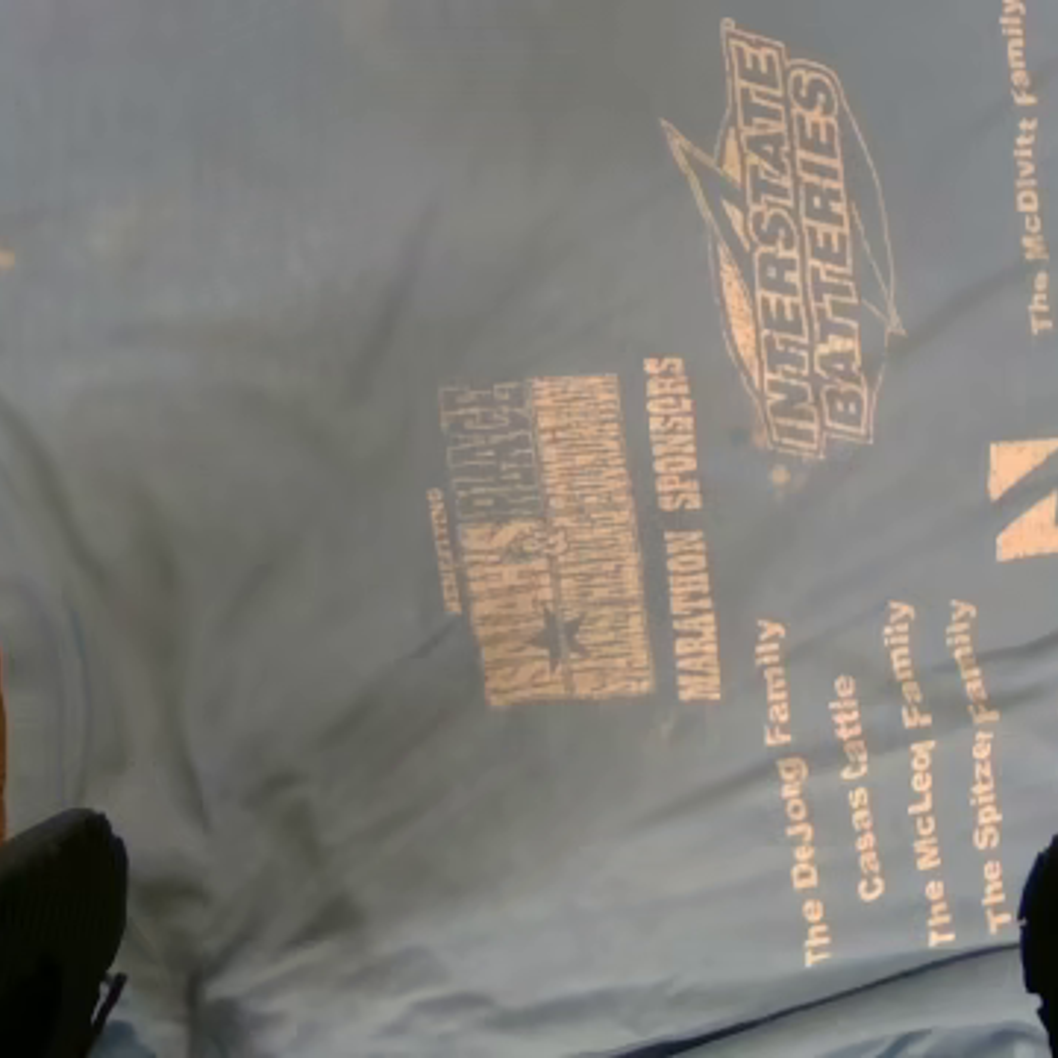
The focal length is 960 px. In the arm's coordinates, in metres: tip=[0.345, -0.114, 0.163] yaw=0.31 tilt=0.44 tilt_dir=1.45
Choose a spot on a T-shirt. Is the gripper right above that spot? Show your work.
T-shirt: at (712, 459)
Going straight down, the gripper lands at: (462, 619)
Error right in the image ≈ 0.070 m
Error up in the image ≈ 0.044 m
Image right, in the arm's axes = (cos(yaw), sin(yaw)) = (cos(0.31), sin(0.31)) = (0.952, 0.305)
Image up, in the arm's axes = (-sin(yaw), cos(yaw)) = (-0.305, 0.952)
Move = error right × image right + error up × image up = 0.070 × (0.952, 0.305) + 0.044 × (-0.305, 0.952) = (0.053, 0.063) m
New position = tip + move = (0.345, -0.114) + (0.053, 0.063) = (0.398, -0.051) m
Distance to move = √(0.053² + 0.063²) = 0.082 m
Lined up (within 0.02 m)? 0.082 ≥ 0.02, so no
